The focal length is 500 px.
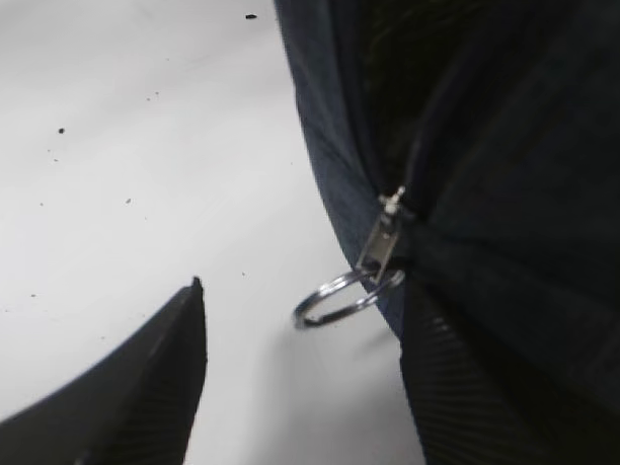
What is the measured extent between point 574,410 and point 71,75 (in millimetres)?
290

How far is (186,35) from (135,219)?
5.23 inches

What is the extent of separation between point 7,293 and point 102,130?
0.295 ft

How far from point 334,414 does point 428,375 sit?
0.059 meters

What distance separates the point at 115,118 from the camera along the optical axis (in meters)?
0.250

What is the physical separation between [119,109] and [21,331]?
0.120 m

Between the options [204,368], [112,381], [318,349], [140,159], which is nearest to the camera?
[112,381]

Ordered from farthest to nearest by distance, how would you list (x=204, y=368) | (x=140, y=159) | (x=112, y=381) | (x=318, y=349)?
(x=140, y=159), (x=318, y=349), (x=204, y=368), (x=112, y=381)

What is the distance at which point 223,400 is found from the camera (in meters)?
0.161

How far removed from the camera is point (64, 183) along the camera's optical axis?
0.227m

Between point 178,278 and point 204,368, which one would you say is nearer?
point 204,368

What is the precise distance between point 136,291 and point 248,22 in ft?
0.580

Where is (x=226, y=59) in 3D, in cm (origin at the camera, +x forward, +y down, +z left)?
(26.7, -9.4, 4.5)

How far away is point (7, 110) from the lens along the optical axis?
26.6 cm

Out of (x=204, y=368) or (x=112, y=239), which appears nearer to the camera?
(x=204, y=368)

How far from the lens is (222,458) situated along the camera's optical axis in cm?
15.2

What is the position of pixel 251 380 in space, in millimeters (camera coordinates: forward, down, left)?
(163, 48, 19)

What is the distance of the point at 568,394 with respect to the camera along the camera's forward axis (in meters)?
0.077

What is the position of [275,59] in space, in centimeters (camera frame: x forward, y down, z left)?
(26.2, -9.2, 1.9)

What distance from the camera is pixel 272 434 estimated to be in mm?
154

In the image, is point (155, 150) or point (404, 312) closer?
point (404, 312)

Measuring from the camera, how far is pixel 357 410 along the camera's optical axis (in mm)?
154

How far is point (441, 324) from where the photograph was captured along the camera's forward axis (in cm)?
9.8
